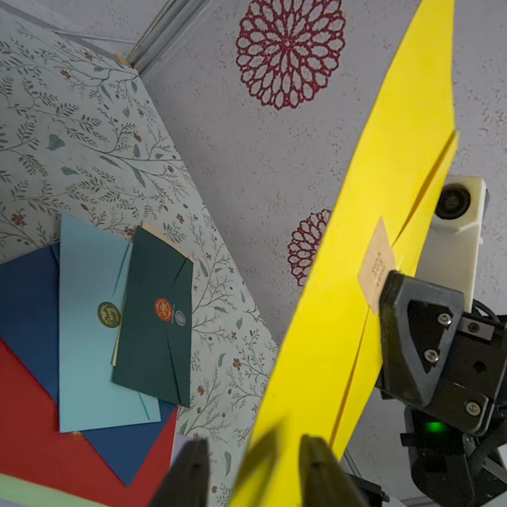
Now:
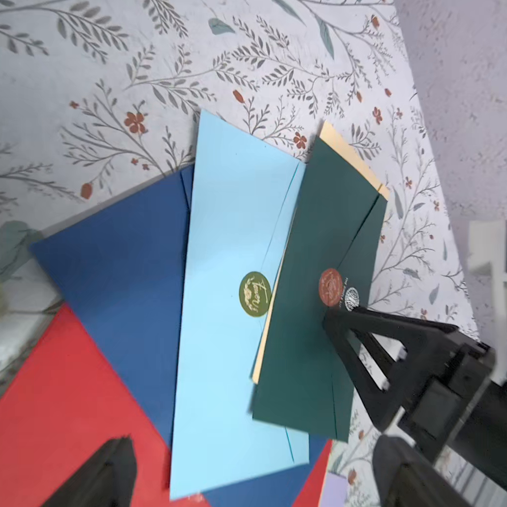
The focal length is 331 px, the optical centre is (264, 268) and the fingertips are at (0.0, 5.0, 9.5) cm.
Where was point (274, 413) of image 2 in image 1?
[130, 383]
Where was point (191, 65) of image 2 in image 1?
[51, 190]
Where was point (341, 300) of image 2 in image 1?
[172, 317]
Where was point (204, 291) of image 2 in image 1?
[72, 311]
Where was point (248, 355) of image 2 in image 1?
[108, 350]
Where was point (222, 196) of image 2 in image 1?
[80, 259]
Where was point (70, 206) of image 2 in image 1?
out of view
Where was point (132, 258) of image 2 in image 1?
[22, 292]
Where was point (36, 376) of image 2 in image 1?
out of view
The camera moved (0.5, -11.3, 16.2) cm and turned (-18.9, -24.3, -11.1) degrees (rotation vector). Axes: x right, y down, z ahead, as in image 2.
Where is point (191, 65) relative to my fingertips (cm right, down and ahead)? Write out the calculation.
In image 1: (51, 190)
Lens distortion: small
Without the rotation = (51, 190) rotated by (18.9, 24.3, 11.1) degrees = (226, 55)
Disparity in x = 226 - 191 = 35 px
Pixels from centre = 226 - 264 = -38 px
Depth = (focal length * move right - pixels from centre * move ahead) / disparity = (331 * 0.5 - (-38) * 16.2) / 35 = (165.5 - (-615.6)) / 35 = 781.1 / 35 = 22.3 cm
Right of the camera: about -4.9 cm
Down from the camera: about -12.9 cm
From the fingertips = (right, down, depth) - fingertips = (-4.9, -12.9, 22.3) - (0.0, 5.0, 9.5) = (-4.9, -17.9, 12.8) cm
Between the fingers? no
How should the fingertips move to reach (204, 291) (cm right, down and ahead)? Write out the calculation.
In image 1: (72, 311)
Lens distortion: small
Without the rotation = (72, 311) rotated by (18.9, 24.3, 11.1) degrees = (234, 180)
Disparity in y = 180 - 291 = -111 px
Pixels from centre = 180 - 268 = -88 px
Depth = (focal length * move down - pixels from centre * move ahead) / disparity = (331 * (-11.3) - (-88) * 16.2) / (-111) = (-3740.3 - (-1425.6)) / (-111) = -2314.7 / (-111) = 20.9 cm
Right of the camera = (x - centre x) * depth / focal length = (204 - 264) * 20.9 / 331 = -3.8 cm
Down from the camera = (y - centre y) * depth / focal length = (291 - 268) * 20.9 / 331 = 1.5 cm
From the fingertips = (right, down, depth) - fingertips = (-3.8, 1.5, 20.9) - (0.0, 5.0, 9.5) = (-3.8, -3.5, 11.4) cm
Between the fingers? no
